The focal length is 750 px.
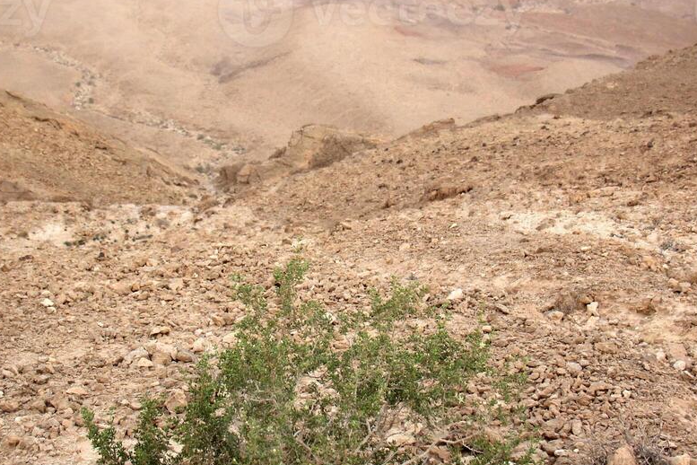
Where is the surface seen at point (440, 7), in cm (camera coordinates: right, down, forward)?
(353, -866, 2929)

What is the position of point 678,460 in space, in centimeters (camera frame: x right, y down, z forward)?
(146, 101, 338)

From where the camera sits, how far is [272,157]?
1117 centimetres

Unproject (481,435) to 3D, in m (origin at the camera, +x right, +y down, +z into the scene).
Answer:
(0.57, 0.88, 3.28)

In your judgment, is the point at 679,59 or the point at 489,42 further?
the point at 489,42

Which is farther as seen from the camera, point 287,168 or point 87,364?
point 287,168

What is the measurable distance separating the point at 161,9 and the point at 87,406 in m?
25.9

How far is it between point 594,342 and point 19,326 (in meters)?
3.81

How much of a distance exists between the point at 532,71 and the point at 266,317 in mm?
19582

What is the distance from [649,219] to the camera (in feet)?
20.0

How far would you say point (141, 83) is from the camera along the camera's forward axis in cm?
2074

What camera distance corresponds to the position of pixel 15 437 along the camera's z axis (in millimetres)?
3925

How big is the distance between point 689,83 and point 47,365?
31.2ft

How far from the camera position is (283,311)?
3.90 meters

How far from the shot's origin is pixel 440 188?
292 inches

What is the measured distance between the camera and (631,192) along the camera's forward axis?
660 cm

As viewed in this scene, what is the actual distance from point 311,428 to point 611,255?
129 inches

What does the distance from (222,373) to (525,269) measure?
114 inches

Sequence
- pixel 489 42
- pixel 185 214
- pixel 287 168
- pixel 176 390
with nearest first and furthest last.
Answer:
pixel 176 390
pixel 185 214
pixel 287 168
pixel 489 42

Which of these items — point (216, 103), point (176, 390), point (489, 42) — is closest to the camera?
point (176, 390)

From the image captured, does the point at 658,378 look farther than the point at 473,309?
No

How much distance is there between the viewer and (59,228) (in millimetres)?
7398

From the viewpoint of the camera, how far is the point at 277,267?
234 inches
